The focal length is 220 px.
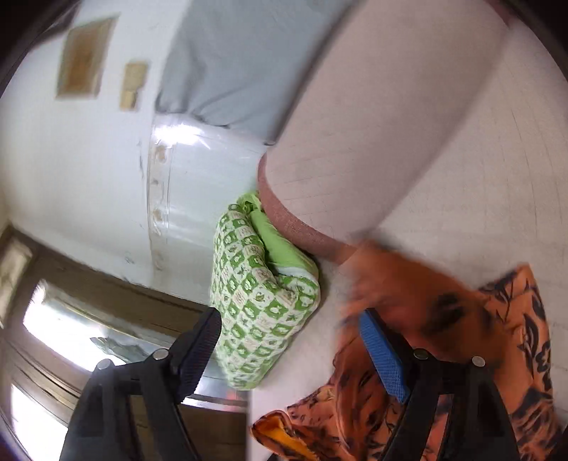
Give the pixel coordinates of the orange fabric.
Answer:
[461, 320]

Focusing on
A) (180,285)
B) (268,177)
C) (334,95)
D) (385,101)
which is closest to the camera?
(385,101)

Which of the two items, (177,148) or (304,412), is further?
(177,148)

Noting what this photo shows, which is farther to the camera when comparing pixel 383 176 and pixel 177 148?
pixel 177 148

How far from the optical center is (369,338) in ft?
0.322

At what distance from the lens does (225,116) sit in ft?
1.401

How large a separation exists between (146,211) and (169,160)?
0.294 meters

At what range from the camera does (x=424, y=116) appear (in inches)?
9.48

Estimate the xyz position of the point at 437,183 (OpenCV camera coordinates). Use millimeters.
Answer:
(227, -100, 263)

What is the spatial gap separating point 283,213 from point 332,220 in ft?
0.366

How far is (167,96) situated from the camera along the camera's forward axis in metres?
0.400

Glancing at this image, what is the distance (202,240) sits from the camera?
0.911m

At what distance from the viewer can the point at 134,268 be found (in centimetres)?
105.5

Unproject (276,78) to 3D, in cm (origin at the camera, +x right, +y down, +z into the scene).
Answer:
(-2.2, -34.2, 33.8)

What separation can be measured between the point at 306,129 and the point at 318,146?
0.044 meters

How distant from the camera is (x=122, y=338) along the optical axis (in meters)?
0.825

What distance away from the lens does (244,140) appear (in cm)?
58.4

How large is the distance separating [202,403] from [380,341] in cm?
112.8
